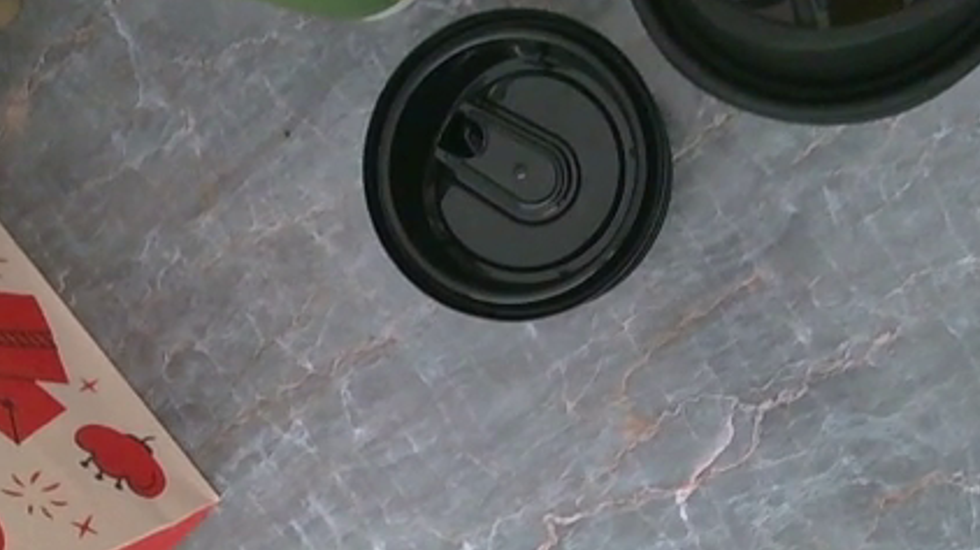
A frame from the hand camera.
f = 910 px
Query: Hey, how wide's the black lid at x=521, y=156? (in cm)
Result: Close to 9.0 centimetres.
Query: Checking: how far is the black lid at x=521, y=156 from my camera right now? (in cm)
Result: Close to 27.7 centimetres.
